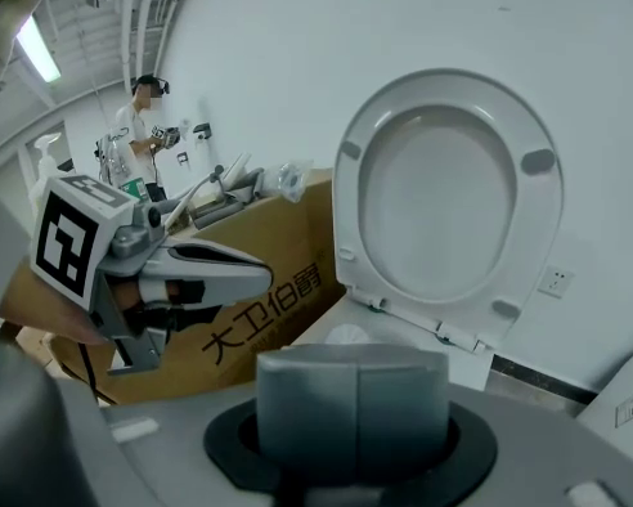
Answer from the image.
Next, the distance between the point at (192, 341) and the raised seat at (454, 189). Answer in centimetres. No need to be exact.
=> 52 centimetres
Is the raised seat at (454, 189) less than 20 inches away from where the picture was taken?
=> Yes
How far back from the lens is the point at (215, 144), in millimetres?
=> 1299 millimetres
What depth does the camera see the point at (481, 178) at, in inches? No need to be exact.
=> 7 inches
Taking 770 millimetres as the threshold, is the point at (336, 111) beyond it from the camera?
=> No
